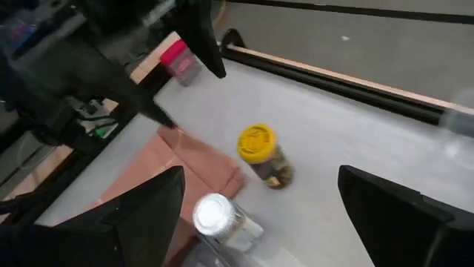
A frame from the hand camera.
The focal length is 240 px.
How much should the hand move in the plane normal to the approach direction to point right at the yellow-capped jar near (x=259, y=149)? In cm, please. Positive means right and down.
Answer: 1.1, 5.9
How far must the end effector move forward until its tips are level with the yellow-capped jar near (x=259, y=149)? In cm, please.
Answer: 16.1
